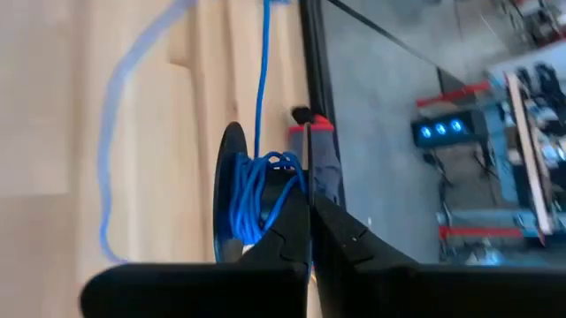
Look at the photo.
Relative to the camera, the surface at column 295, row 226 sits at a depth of 7 centimeters.
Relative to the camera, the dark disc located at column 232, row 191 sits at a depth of 12 centimeters.
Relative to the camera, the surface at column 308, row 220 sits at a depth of 8 centimeters.
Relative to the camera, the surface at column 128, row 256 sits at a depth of 25 centimeters.
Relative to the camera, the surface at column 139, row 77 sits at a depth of 29 centimeters.
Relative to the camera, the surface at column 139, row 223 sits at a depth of 26 centimeters.
